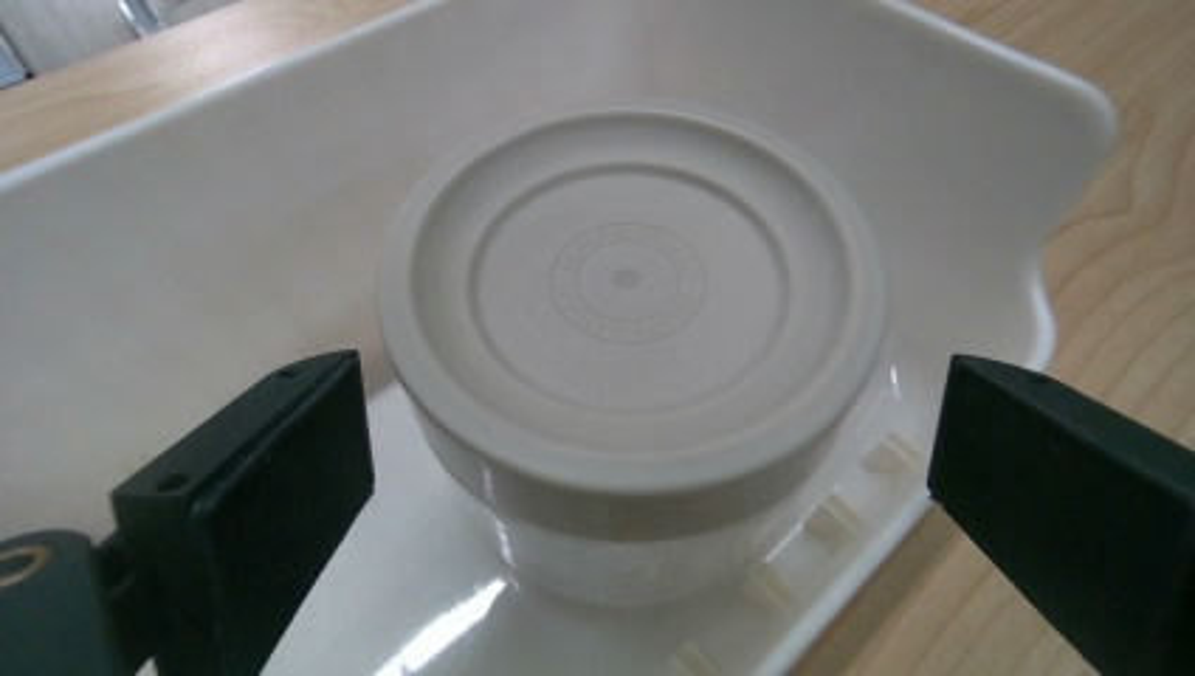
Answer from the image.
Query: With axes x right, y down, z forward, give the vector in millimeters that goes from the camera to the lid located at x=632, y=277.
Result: 6, -10, 101
